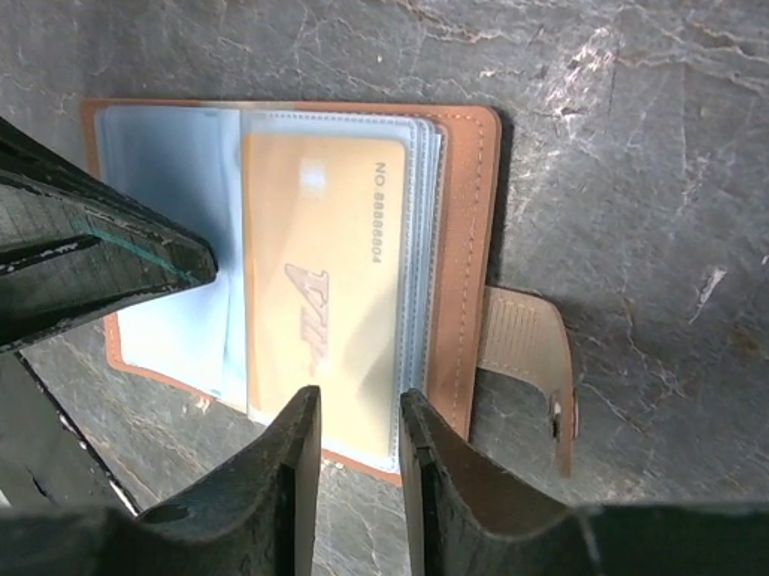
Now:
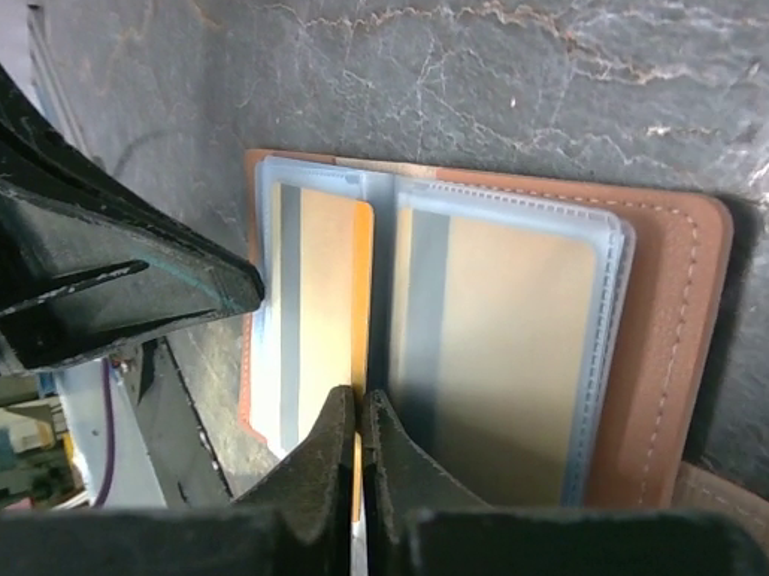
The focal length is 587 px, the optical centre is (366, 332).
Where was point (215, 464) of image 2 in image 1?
[83, 444]
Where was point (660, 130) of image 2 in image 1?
[488, 73]
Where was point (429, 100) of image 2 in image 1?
[306, 60]
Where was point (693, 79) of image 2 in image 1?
[506, 38]
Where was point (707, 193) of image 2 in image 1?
[521, 112]
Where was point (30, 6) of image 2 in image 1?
out of view
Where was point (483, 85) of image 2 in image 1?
[353, 46]
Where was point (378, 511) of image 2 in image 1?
on the gripper
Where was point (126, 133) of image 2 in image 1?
out of view
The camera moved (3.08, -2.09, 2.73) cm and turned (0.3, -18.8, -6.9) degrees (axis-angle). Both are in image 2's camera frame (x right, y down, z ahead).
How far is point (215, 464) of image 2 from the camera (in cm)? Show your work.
Match in image 1: (83, 444)
Lens distortion: small
Corrected for the turn = (83, 444) rotated by (-0.3, 18.8, 6.9) degrees = (284, 416)
Disparity in x = 284 - 215 = 69 px
Pixels from centre = 284 - 366 = -82 px
Depth = (focal length * move right - pixels from centre * move ahead) / disparity = (587 * 3.08 - (-82) * 2.73) / 69 = (1807.96 - (-223.86)) / 69 = 2031.82 / 69 = 29.4 cm
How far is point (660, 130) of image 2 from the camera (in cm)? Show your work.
Match in image 1: (488, 73)
Lens distortion: small
Corrected for the turn = (488, 73) rotated by (-0.3, 18.8, 6.9) degrees = (748, 71)
Disparity in x = 748 - 660 = 88 px
Pixels from centre = 748 - 366 = 382 px
Depth = (focal length * move right - pixels from centre * move ahead) / disparity = (587 * 3.08 - 382 * 2.73) / 88 = (1807.96 - 1042.86) / 88 = 765.1 / 88 = 8.7 cm
